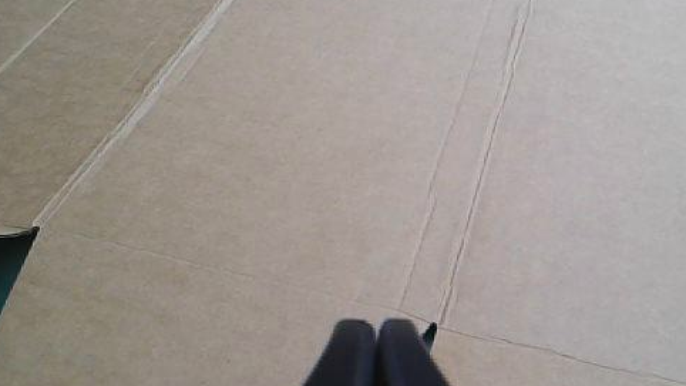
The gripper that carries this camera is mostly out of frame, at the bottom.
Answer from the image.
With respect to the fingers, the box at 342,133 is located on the left.
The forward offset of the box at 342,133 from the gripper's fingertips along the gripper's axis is 236 mm.
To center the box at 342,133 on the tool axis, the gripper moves 14 mm to the left and 27 mm down.
